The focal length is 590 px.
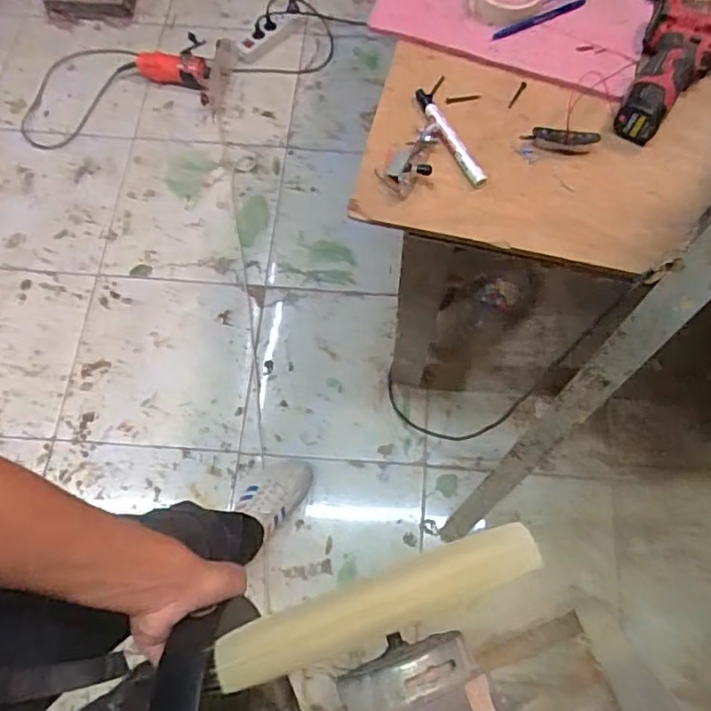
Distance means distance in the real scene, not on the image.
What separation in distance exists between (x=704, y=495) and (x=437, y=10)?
3.432ft

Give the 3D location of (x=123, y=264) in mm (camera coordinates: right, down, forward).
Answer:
(-546, -215, 1448)

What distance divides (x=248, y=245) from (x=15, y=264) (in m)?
0.536

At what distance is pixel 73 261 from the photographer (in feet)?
4.777

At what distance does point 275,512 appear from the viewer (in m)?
1.190

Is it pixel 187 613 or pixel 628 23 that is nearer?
pixel 187 613

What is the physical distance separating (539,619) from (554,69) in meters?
0.959

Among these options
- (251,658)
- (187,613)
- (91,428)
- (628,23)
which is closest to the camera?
(251,658)

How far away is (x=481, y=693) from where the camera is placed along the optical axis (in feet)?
1.409

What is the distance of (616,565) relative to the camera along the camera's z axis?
1.150 metres

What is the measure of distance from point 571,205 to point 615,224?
0.051 meters

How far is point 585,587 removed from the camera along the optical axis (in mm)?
1148

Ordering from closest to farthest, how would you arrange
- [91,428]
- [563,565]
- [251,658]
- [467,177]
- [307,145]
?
[251,658] < [467,177] < [563,565] < [91,428] < [307,145]

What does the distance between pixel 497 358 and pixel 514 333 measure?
6.8 centimetres

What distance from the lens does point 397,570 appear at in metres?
0.387

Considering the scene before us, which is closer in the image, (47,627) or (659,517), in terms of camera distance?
(47,627)

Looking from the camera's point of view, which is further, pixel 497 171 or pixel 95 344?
pixel 95 344

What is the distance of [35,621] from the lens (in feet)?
1.640

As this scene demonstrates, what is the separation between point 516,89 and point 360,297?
29.07 inches

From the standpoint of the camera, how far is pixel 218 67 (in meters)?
1.581

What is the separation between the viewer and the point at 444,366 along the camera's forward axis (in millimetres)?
1279

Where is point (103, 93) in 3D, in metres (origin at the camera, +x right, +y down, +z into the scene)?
(-0.649, -0.679, 1.595)

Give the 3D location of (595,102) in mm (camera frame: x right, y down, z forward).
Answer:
(280, -294, 670)
